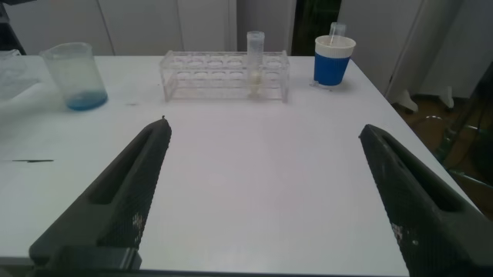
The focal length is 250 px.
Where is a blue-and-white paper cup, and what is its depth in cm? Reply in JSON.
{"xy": [333, 54], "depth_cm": 47.6}
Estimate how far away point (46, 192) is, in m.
0.31
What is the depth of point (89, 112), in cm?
45.7
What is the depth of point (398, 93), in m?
1.66
